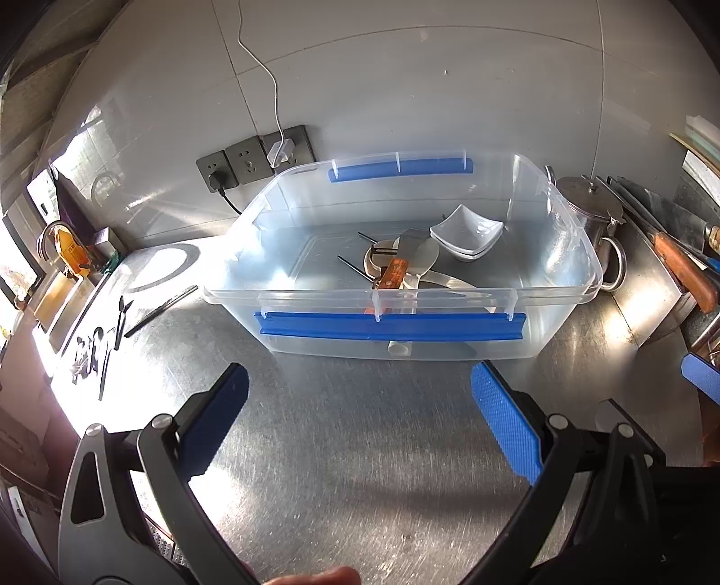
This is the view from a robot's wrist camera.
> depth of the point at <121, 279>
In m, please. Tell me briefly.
Relative to the camera, the point at <121, 279> sits at a depth of 0.67 m.
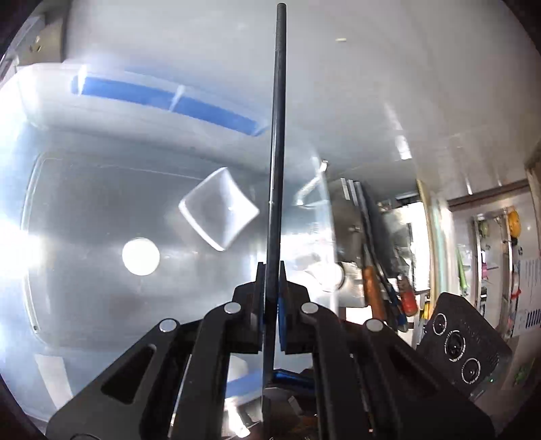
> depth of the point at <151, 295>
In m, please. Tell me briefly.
Relative to the camera, the point at <151, 295> sits at a depth of 0.22 m.
